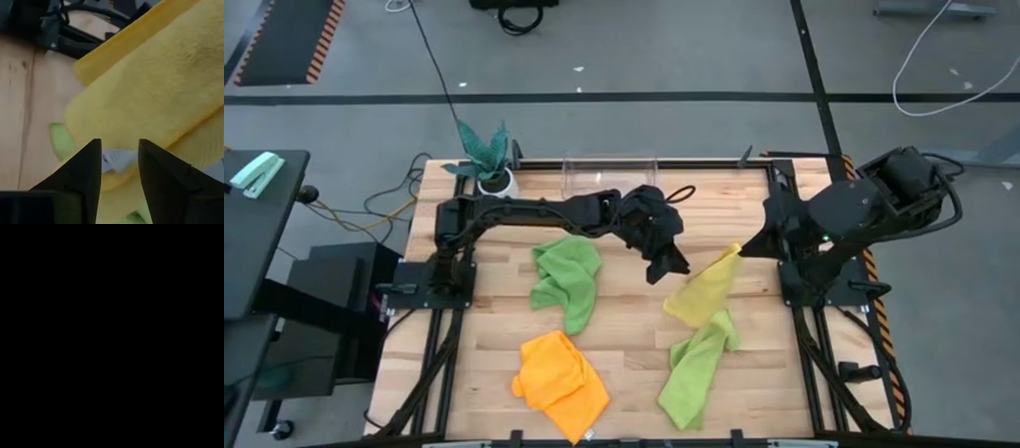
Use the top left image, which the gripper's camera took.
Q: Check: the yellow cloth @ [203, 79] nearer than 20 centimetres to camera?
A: yes
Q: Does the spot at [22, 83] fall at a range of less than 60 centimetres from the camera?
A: yes
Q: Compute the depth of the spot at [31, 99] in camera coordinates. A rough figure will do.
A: approx. 34 centimetres
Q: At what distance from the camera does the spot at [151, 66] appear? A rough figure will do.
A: approx. 14 centimetres
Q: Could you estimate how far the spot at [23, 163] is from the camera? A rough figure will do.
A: approx. 29 centimetres
